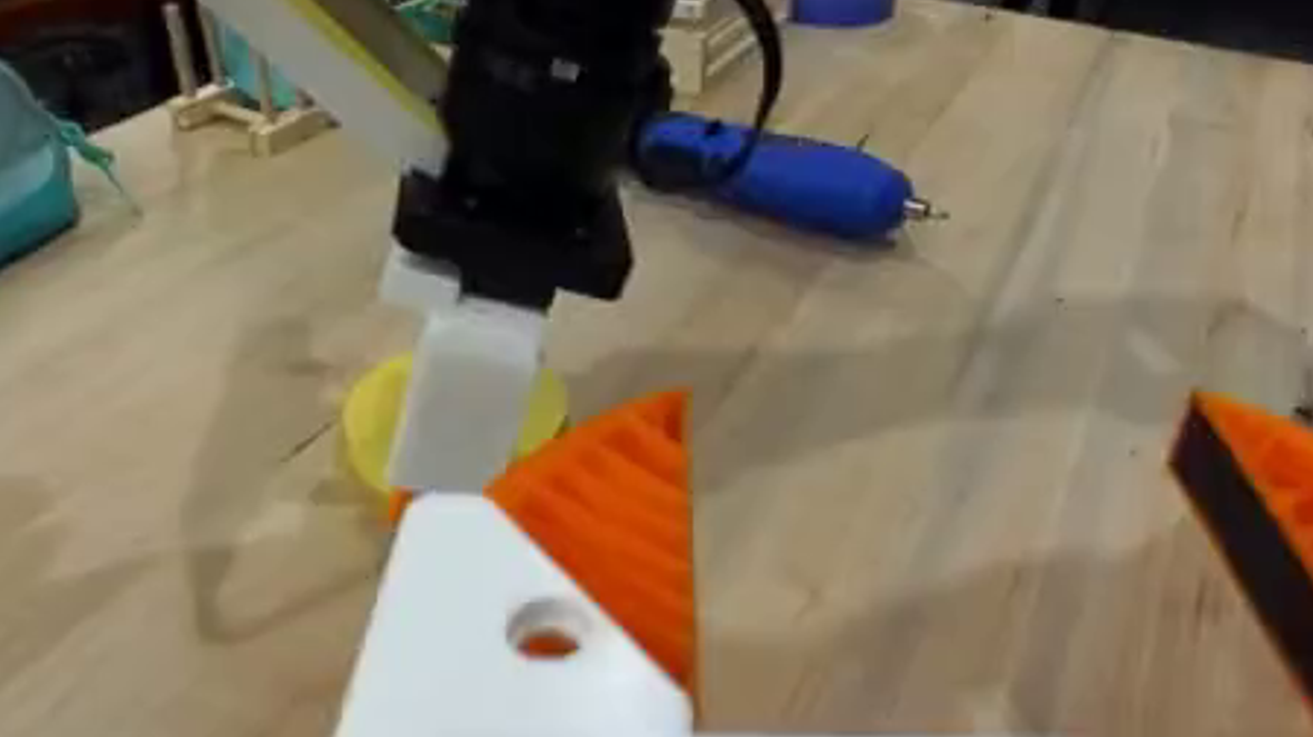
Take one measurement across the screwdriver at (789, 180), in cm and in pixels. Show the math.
Real size: about 4.6 cm
Edge pixels: (780, 221), (800, 138)
Apparent size = sqrt((800 - 780)^2 + (221 - 138)^2) = 85 px
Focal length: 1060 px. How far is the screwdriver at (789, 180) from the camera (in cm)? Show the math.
Distance from the camera = focal length * real size / apparent size = 1060 * 4.6 / 85 = 57.4 cm
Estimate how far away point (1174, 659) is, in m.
0.360
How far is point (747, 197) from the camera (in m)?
0.591
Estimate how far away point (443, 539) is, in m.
0.138
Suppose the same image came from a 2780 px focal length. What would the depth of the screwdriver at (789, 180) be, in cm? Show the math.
Distance from the camera = focal length * real size / apparent size = 2780 * 4.6 / 85 = 150.4 cm
